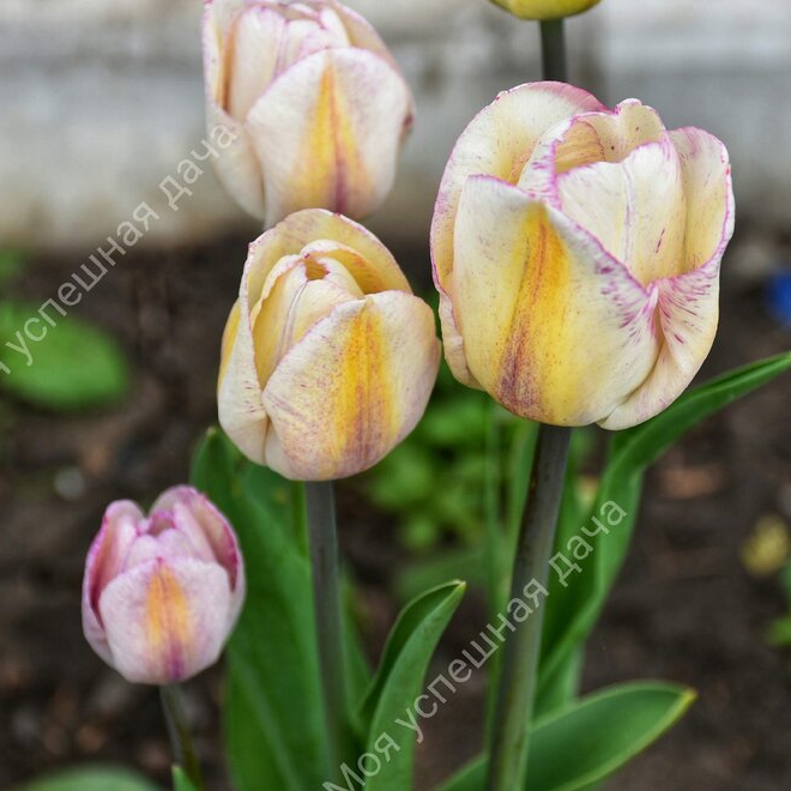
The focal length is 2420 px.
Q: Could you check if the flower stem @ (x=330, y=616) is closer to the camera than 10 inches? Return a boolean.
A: False
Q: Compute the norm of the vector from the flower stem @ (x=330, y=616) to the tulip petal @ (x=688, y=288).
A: 5.4 inches
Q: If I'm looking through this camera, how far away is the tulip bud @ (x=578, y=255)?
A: 16.1 inches
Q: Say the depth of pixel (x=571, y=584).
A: 23.3 inches
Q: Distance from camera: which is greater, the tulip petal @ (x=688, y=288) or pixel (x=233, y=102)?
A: Pixel (x=233, y=102)
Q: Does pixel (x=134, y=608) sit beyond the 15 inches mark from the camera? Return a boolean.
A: True
